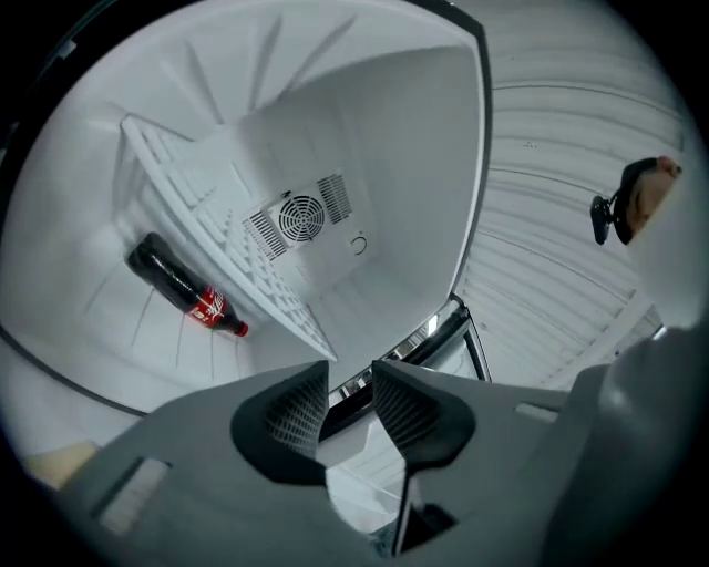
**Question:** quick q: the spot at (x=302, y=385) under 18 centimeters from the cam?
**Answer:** yes

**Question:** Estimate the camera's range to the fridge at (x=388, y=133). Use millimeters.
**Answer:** The depth is 171 millimeters.

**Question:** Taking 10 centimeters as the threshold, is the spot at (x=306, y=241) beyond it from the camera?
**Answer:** yes

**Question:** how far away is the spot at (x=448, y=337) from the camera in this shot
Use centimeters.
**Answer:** That's 27.0 centimeters.

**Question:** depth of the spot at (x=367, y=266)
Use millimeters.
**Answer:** About 415 millimeters from the camera.

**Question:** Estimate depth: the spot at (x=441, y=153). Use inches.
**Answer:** Roughly 5.6 inches from the viewpoint.

